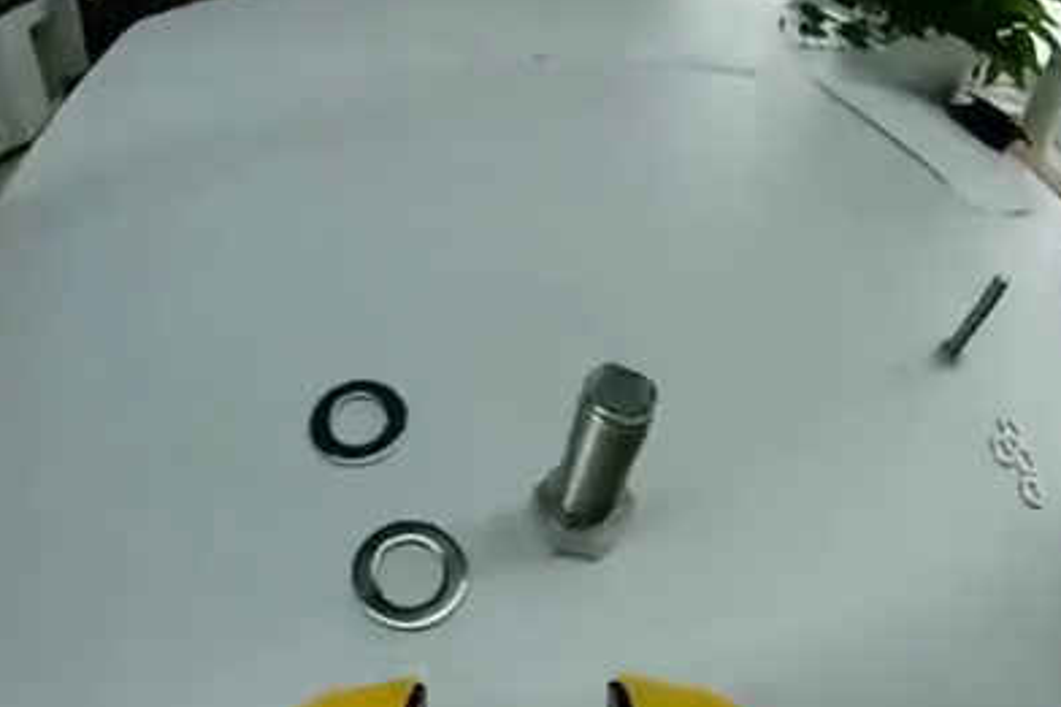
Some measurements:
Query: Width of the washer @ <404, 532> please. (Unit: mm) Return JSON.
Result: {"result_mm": 36}
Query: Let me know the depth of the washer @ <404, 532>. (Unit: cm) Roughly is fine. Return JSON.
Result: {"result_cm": 18}
